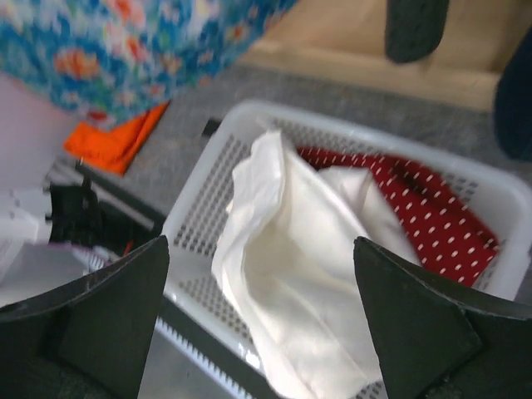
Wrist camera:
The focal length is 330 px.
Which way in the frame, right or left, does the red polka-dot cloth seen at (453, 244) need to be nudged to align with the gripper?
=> left
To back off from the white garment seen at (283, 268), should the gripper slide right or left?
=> left
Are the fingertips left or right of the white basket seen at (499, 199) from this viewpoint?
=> left
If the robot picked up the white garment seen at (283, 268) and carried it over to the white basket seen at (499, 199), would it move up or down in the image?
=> up
